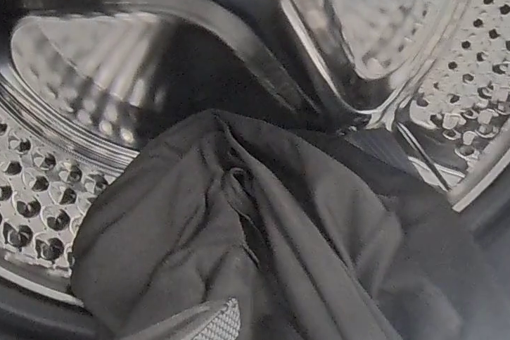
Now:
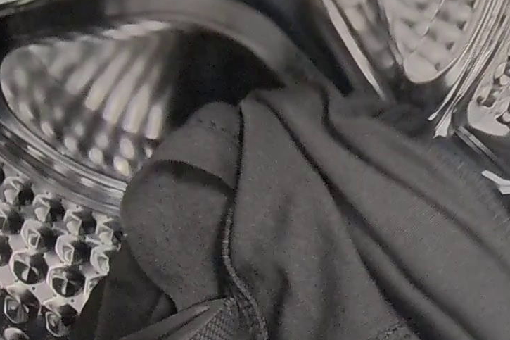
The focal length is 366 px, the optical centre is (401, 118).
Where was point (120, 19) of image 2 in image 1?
[115, 8]
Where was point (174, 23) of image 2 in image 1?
[161, 15]
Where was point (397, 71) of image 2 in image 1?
[349, 69]
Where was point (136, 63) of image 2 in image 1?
[125, 43]
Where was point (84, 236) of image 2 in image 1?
[71, 184]
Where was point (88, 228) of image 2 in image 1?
[75, 177]
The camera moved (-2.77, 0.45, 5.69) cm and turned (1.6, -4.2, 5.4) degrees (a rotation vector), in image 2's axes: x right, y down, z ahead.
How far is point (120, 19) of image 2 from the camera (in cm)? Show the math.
Match in image 1: (115, 8)
Lens distortion: too large to triangulate
Depth by eye ≈ 19.9 cm
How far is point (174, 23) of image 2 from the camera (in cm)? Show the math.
Match in image 1: (161, 15)
Lens distortion: too large to triangulate
Depth by eye ≈ 21.6 cm
